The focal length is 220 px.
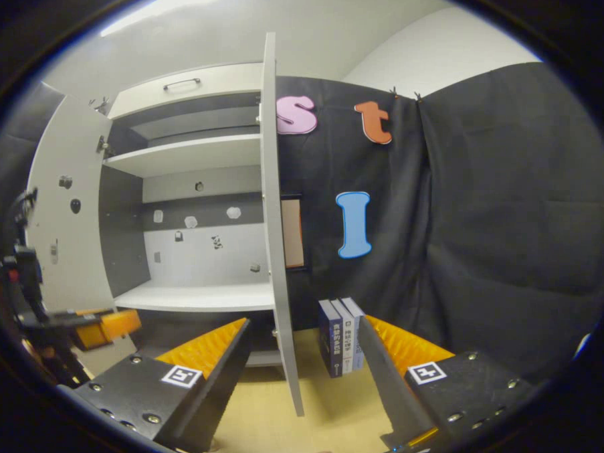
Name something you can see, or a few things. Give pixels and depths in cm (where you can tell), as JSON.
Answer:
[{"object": "table", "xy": [275, 422]}, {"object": "black cloth wall", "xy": [475, 221], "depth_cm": 63.3}]

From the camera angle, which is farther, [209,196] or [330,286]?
[330,286]

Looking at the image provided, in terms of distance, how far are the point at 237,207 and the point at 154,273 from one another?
482mm

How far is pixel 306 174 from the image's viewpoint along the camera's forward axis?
2.822ft

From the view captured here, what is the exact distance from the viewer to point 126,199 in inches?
22.46

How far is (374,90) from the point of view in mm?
831

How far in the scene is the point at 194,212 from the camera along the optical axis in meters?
0.74

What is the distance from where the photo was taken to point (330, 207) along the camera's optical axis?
2.922ft

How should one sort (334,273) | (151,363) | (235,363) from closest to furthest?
(151,363)
(235,363)
(334,273)

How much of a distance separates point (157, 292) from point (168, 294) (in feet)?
0.17

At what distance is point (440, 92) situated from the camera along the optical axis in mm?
658

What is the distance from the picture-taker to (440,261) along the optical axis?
0.82m

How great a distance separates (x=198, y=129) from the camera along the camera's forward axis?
27.29 inches

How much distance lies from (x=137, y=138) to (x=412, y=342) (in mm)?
983

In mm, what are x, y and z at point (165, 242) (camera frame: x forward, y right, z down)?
(715, -540, 68)

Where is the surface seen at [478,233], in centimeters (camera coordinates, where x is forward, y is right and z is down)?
(62.4, 69.4, 2.6)

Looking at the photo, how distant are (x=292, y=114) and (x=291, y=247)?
65.9 cm
